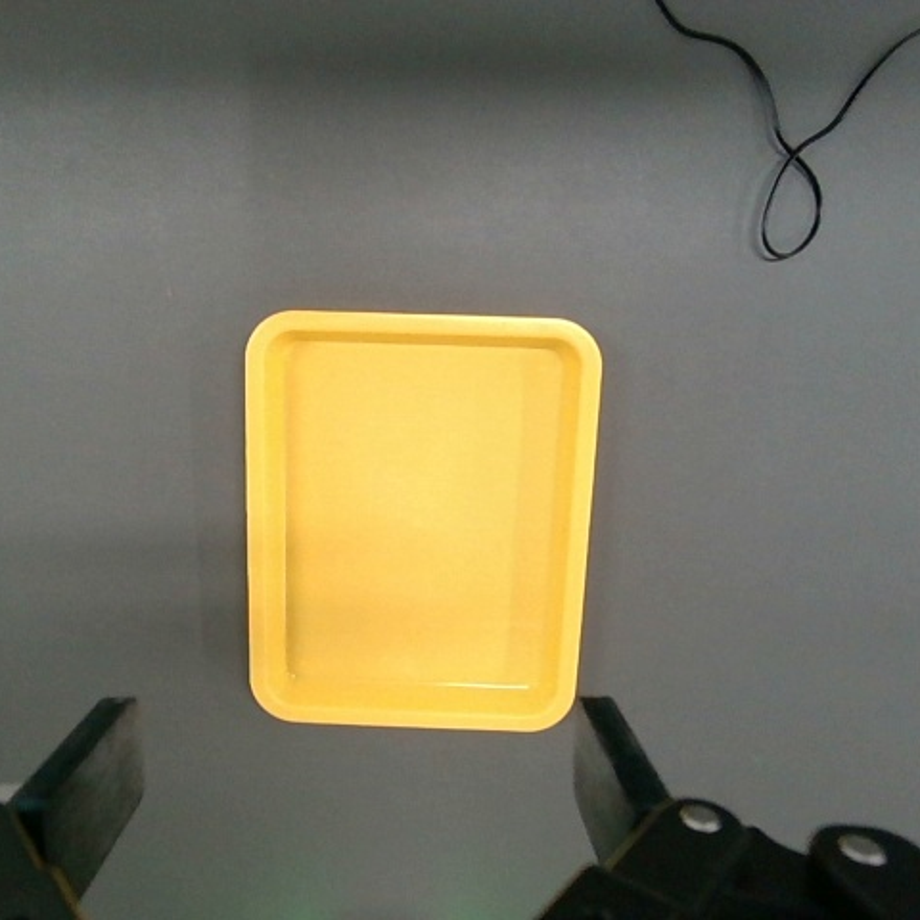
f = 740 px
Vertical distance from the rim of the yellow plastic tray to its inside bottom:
3 cm
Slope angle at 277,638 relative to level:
56 degrees
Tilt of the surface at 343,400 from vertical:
90 degrees
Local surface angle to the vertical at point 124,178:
90 degrees
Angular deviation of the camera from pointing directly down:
11 degrees
